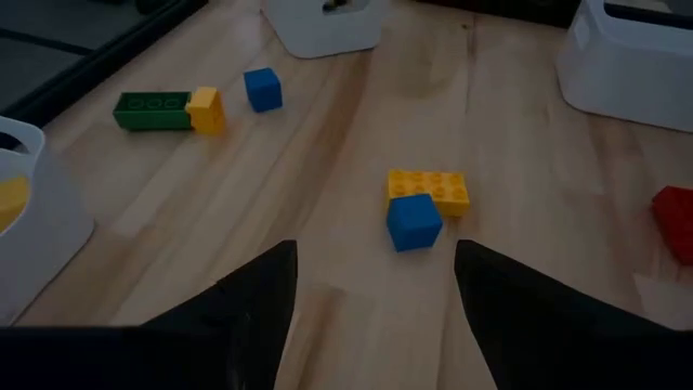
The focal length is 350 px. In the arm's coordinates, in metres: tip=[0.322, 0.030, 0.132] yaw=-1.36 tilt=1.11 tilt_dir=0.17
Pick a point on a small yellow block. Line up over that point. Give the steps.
Small yellow block: at (203, 107)
Where the gripper would land: (348, 384)
Offset right in the picture ≈ -0.134 m
Offset up in the picture ≈ 0.210 m
Picture right, in the arm's axes = (cos(yaw), sin(yaw)) = (cos(-1.36), sin(-1.36)) = (0.209, -0.978)
Picture up, in the arm's axes = (-sin(yaw), cos(yaw)) = (0.978, 0.209)
Move = offset right × picture right + offset up × picture up = -0.134 × (0.209, -0.978) + 0.210 × (0.978, 0.209) = (0.177, 0.175) m
New position = tip + move = (0.322, 0.030) + (0.177, 0.175) = (0.499, 0.205) m
Length of the move = √(0.177² + 0.175²) = 0.249 m
Lined up already (within 0.02 m)? 0.249 ≥ 0.02, so no
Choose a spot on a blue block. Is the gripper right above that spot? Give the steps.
Blue block: at (415, 222)
Where the gripper would land: (348, 384)
Offset right in the picture ≈ 0.044 m
Offset up in the picture ≈ 0.096 m
Picture right, in the arm's axes = (cos(yaw), sin(yaw)) = (cos(-1.36), sin(-1.36)) = (0.209, -0.978)
Picture up, in the arm's axes = (-sin(yaw), cos(yaw)) = (0.978, 0.209)
Move = offset right × picture right + offset up × picture up = 0.044 × (0.209, -0.978) + 0.096 × (0.978, 0.209) = (0.103, -0.023) m
New position = tip + move = (0.322, 0.030) + (0.103, -0.023) = (0.425, 0.007) m
Length of the move = √(0.103² + (-0.023)²) = 0.106 m
Lined up (within 0.02 m)? 0.106 ≥ 0.02, so no
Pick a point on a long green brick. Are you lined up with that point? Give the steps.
Long green brick: at (147, 109)
Where the gripper would land: (348, 384)
Offset right in the picture ≈ -0.190 m
Offset up in the picture ≈ 0.220 m
Picture right, in the arm's axes = (cos(yaw), sin(yaw)) = (cos(-1.36), sin(-1.36)) = (0.209, -0.978)
Picture up, in the arm's axes = (-sin(yaw), cos(yaw)) = (0.978, 0.209)
Move = offset right × picture right + offset up × picture up = -0.190 × (0.209, -0.978) + 0.220 × (0.978, 0.209) = (0.175, 0.232) m
New position = tip + move = (0.322, 0.030) + (0.175, 0.232) = (0.497, 0.262) m
Length of the move = √(0.175² + 0.232²) = 0.291 m
Lined up (within 0.02 m)? 0.291 ≥ 0.02, so no
